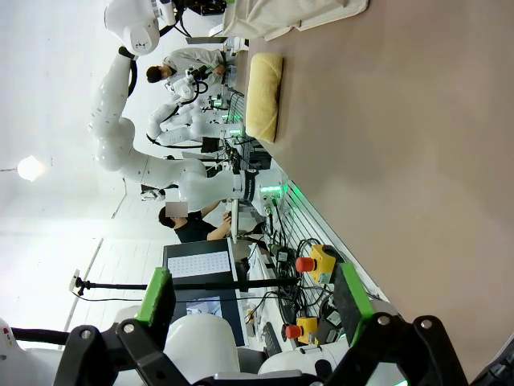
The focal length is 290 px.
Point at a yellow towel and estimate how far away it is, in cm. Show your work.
Pixel: (265, 96)
Opposite edges: (246, 95), (278, 99)
Apparent span = √((278 − 246)² + (99 − 95)²) = 32 px
Actual span ≈ 8.0 cm
Depth = focal length × actual span / apparent span = 290 × 8.0 / 32 = 72.5 cm
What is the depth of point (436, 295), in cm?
22.2
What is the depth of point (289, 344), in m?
0.903
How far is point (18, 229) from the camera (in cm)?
414.8
